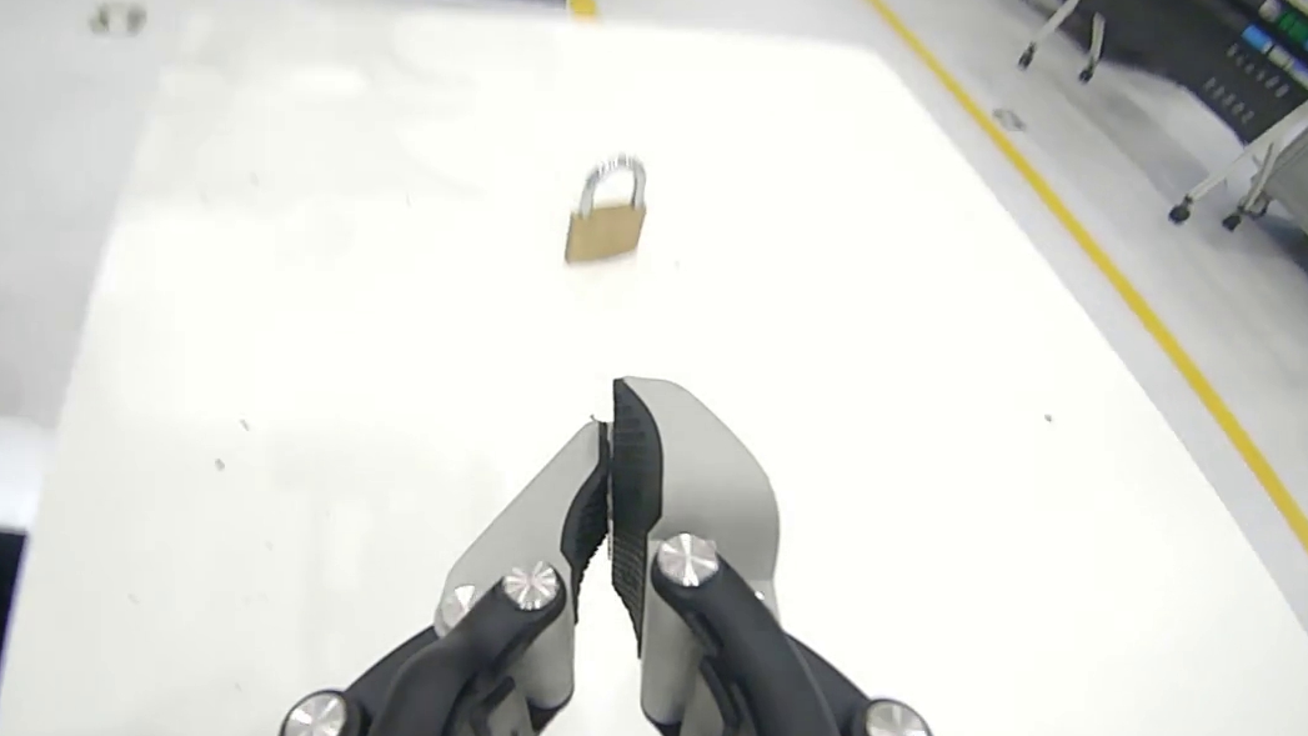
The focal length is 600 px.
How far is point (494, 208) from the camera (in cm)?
36.5
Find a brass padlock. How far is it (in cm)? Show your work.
Location: (610, 229)
Opposite edges: (579, 206), (643, 215)
Size in pixels = sqrt((643 - 579)**2 + (215 - 206)**2) = 65 px
Real size ~ 3.7 cm
Depth = focal length * real size / size in pixels = 600 * 3.7 / 65 = 34.2 cm
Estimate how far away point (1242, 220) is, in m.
2.214
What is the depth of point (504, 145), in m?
0.401
